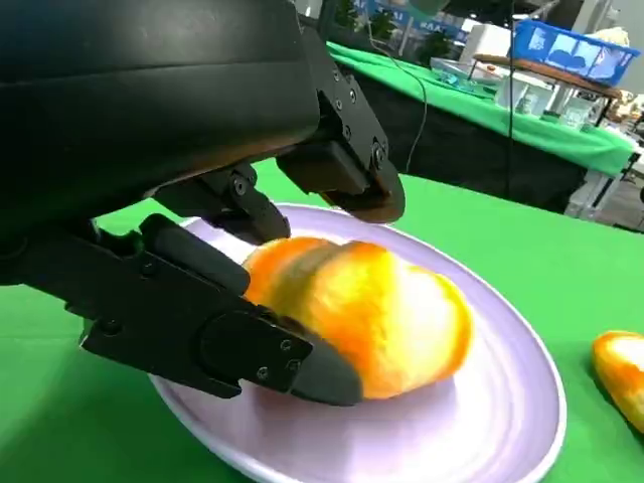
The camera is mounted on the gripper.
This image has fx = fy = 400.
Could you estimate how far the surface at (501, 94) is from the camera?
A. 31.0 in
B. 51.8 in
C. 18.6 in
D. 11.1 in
A

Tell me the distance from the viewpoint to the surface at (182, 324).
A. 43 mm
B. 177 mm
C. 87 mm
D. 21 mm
C

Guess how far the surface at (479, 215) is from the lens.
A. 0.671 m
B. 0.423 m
B

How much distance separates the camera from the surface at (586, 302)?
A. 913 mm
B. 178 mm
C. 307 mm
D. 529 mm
C

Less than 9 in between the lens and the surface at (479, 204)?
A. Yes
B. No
B

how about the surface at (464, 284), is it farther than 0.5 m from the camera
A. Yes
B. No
B

